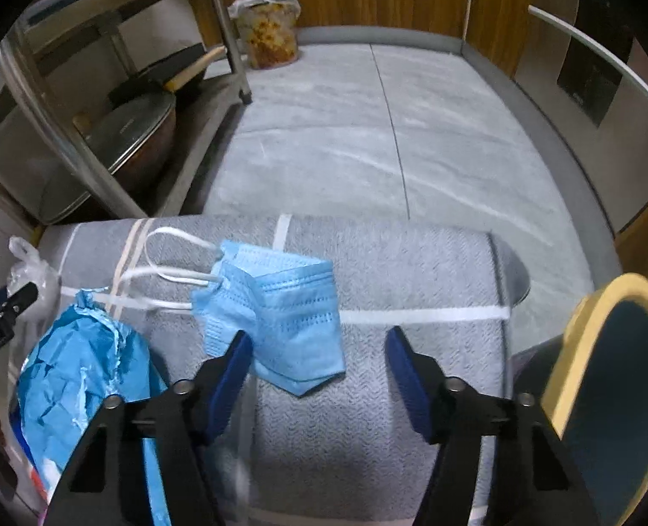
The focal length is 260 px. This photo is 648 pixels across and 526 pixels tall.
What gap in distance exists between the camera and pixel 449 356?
4.66 inches

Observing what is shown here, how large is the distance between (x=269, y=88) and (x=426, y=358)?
2.907ft

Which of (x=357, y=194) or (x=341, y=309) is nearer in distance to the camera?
(x=341, y=309)

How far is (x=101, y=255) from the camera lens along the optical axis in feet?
0.557

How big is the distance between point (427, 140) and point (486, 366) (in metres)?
0.558

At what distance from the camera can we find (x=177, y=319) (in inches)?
5.57

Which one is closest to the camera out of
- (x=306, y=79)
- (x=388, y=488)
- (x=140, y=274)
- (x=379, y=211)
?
(x=388, y=488)

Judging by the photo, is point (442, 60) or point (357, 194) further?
point (442, 60)

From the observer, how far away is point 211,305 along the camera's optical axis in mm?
126

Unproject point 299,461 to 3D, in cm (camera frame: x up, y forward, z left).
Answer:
(-9.8, 10.3, 1.2)

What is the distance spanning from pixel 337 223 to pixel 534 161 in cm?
70.2

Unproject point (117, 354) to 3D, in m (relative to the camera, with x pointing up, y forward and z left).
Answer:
(-0.044, 0.093, 0.101)

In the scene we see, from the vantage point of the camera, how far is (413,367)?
0.085 m

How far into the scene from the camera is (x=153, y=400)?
65 mm

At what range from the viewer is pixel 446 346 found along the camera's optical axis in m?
0.121

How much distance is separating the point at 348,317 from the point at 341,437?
6.2cm

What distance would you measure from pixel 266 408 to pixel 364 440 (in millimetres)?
52

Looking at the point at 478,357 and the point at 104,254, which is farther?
the point at 104,254

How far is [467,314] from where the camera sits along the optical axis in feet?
0.415

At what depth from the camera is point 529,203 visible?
43.7cm

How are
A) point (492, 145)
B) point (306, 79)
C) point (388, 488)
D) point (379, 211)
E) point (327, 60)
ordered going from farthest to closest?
point (327, 60) > point (306, 79) > point (492, 145) > point (379, 211) > point (388, 488)

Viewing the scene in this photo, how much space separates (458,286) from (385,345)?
5.4cm

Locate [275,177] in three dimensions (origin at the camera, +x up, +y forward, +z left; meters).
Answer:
(0.173, 0.504, 0.098)
